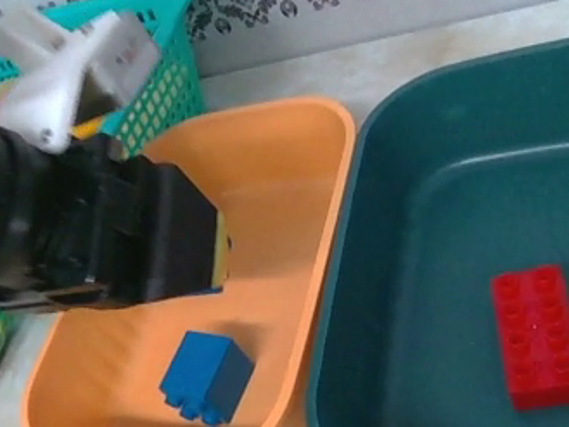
Operator: In the wrist camera image, does the red lego at (x=540, y=344) need to be moved right or left to be at the blue plastic brick at (x=210, y=374)?
Robot: left
Operator: Does the blue plastic brick at (x=210, y=374) span less than 0.02 meters in width? True or false?
Robot: false
